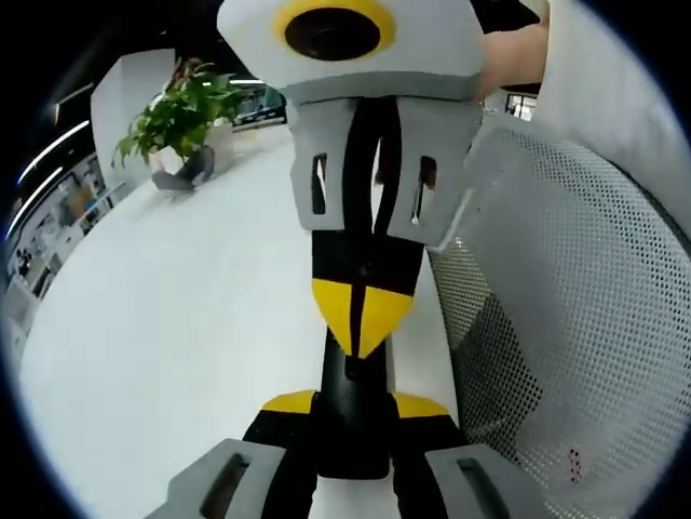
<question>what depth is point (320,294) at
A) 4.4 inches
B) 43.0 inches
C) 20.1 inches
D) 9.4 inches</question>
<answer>A) 4.4 inches</answer>
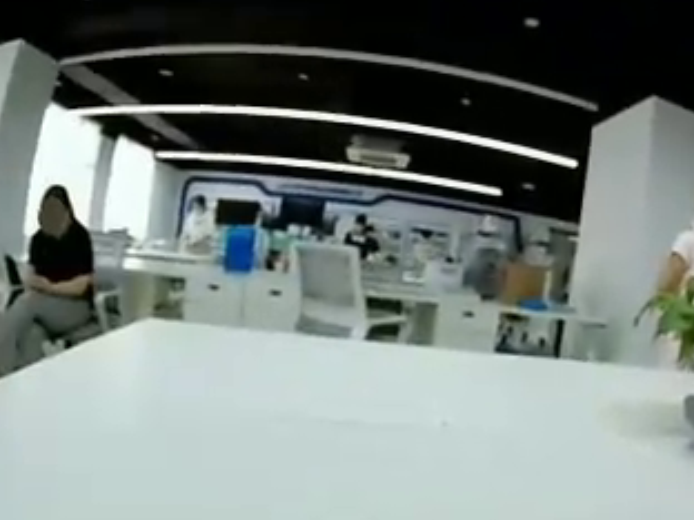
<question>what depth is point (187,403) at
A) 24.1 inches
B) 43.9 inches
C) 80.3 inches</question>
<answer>A) 24.1 inches</answer>
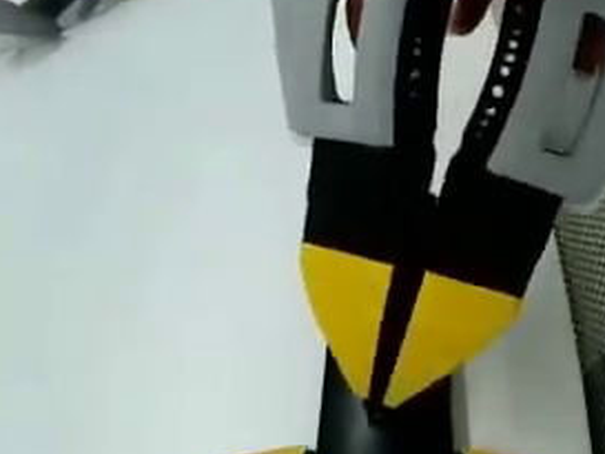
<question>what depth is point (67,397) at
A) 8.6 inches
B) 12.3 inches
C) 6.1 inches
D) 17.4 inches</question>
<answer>C) 6.1 inches</answer>
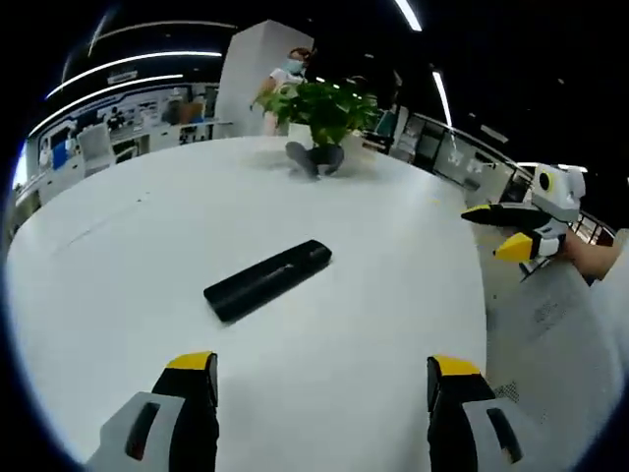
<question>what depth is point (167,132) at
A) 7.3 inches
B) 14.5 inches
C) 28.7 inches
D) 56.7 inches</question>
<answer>D) 56.7 inches</answer>
